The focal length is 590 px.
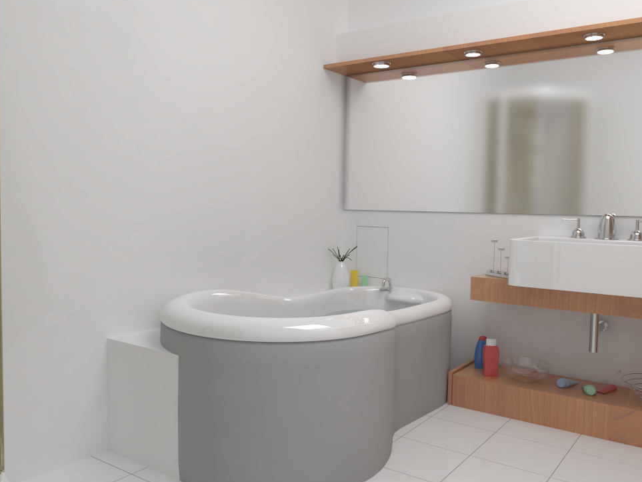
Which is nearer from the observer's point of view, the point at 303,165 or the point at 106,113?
the point at 106,113

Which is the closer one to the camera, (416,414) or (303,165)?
(416,414)

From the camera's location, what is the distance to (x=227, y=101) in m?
3.03

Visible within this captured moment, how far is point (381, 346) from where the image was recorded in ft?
7.70

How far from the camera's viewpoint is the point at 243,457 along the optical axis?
2137mm

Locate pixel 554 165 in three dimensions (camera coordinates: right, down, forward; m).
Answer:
(1.25, -0.41, 3.19)

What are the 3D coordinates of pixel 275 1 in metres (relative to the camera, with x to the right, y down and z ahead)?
(-0.25, -1.34, 3.30)

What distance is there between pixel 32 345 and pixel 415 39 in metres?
2.61

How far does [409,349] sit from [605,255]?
98 cm

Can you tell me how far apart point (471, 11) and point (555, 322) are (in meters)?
1.77

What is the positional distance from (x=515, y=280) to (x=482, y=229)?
0.69 meters

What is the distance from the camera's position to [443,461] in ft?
8.21

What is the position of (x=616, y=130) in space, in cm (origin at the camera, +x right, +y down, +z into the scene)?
(150, -56, 301)

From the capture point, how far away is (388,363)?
243 centimetres

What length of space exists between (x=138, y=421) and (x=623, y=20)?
9.15ft

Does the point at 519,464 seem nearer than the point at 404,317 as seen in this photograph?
Yes

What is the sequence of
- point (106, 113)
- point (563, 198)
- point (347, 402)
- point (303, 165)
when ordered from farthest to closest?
point (303, 165)
point (563, 198)
point (106, 113)
point (347, 402)

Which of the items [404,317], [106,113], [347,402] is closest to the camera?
[347,402]

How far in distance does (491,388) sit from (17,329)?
7.38ft

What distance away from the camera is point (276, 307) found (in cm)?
308

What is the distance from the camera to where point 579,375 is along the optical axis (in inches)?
125

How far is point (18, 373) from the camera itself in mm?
2207

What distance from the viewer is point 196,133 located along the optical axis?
2.87m
